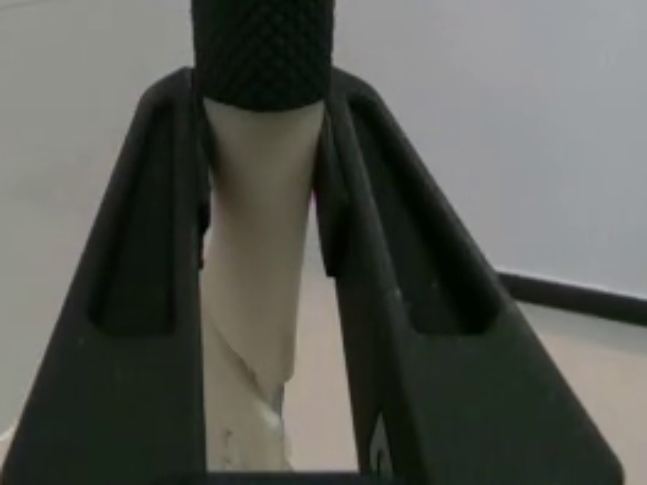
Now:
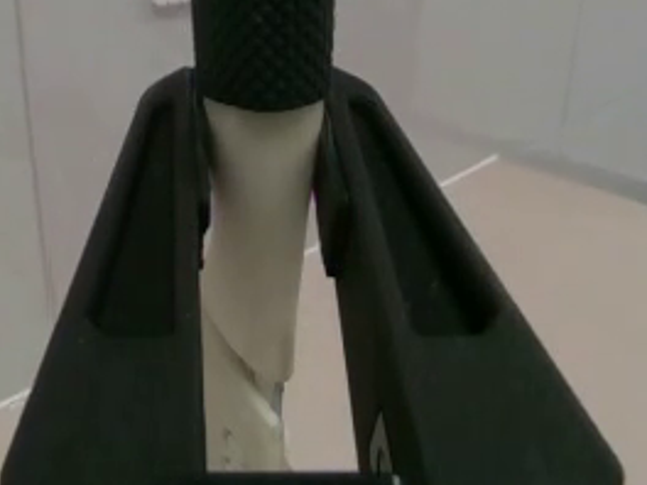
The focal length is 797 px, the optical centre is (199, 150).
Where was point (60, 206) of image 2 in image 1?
out of view
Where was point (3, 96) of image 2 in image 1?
out of view
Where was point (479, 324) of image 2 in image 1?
on the gripper
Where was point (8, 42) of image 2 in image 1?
out of view
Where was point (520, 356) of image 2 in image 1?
on the gripper
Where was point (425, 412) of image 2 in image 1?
on the gripper
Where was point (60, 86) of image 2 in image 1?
out of view
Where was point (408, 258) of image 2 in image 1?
on the gripper
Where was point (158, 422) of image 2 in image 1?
on the gripper
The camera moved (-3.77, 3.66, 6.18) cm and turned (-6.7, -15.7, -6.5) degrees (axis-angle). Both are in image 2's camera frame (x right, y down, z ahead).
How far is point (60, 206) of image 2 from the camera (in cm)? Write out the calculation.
Same point in image 1: out of view, so can't triangulate
Depth: about 49.3 cm
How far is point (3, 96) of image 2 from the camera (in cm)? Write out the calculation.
Same point in image 1: out of view, so can't triangulate
Depth: about 44.6 cm
